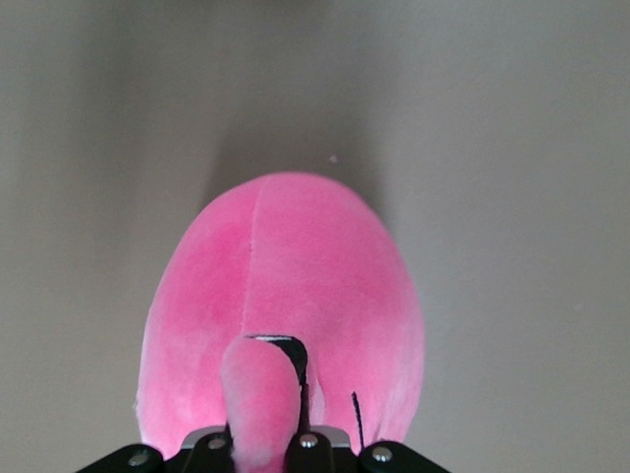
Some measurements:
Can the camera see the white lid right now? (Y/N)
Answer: N
I'd like the distance from the camera to the toy at (287, 269). No need to be exact. If it isn't there, say absent.
Answer: roughly 0.19 m
Roughly how far is the spot at pixel (537, 57) from the spot at pixel (420, 367) in the actual scene? No need to be exact.
Answer: roughly 0.26 m
